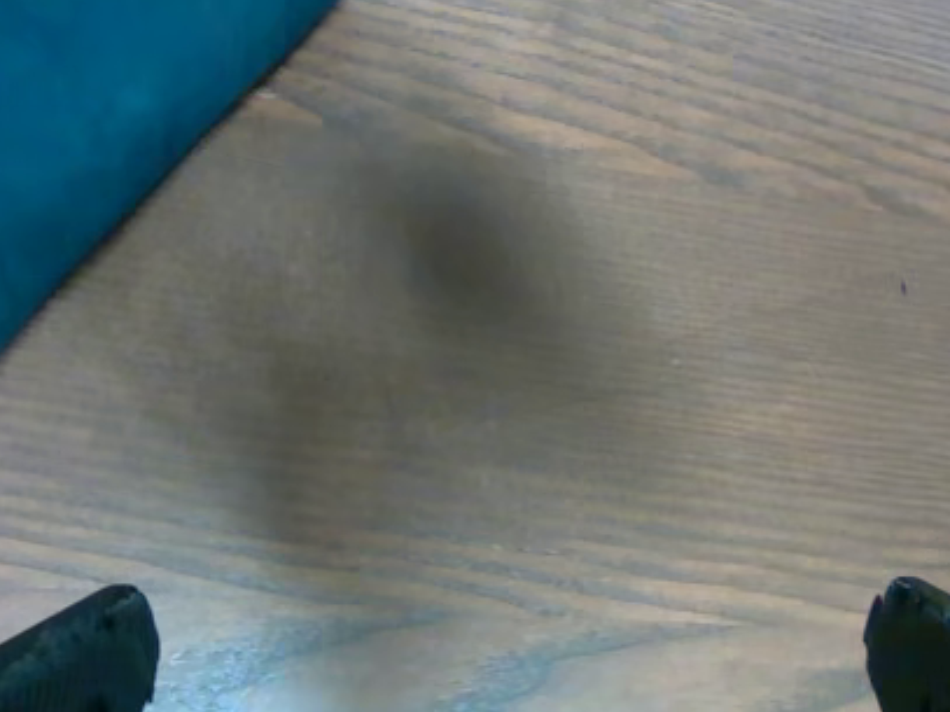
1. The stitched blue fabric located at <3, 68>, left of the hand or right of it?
left
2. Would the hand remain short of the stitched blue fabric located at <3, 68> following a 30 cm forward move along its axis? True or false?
false
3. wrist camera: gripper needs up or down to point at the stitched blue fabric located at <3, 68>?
up
